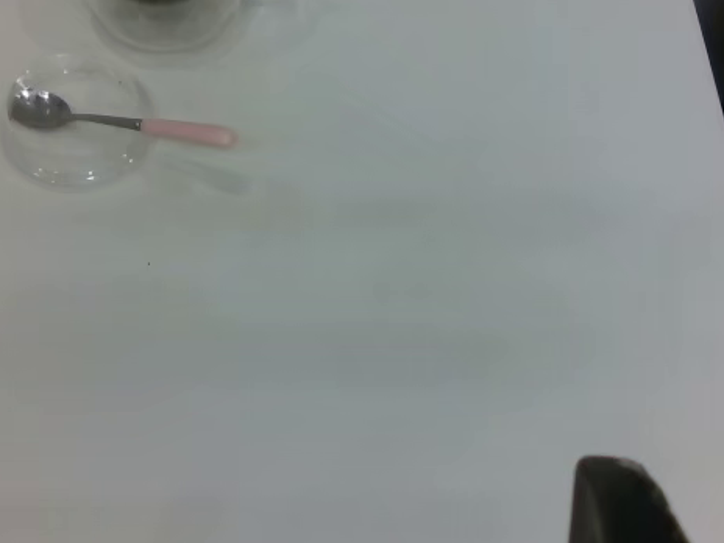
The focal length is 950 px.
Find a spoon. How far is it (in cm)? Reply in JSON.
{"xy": [35, 108], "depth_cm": 55.3}
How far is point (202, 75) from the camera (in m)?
0.571
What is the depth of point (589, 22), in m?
0.602
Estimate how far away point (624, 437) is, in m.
0.473
